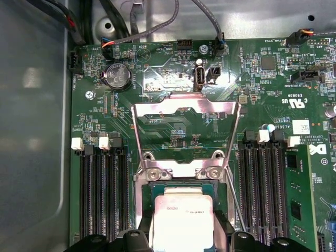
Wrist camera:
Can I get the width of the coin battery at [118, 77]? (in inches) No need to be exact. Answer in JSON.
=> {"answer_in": 1}
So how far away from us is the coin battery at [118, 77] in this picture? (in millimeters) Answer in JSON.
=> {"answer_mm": 167}
